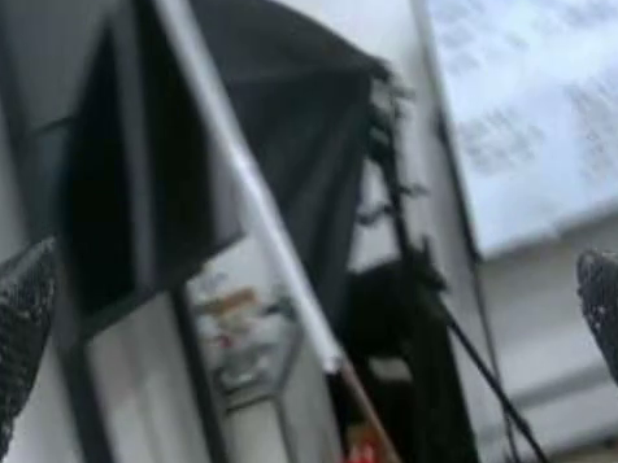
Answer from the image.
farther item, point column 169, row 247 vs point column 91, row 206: point column 169, row 247
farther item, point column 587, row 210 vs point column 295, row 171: point column 587, row 210
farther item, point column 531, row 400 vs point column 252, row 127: point column 531, row 400
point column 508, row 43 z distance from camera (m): 2.30
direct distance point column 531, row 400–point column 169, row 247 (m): 1.97
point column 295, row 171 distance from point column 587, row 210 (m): 1.49
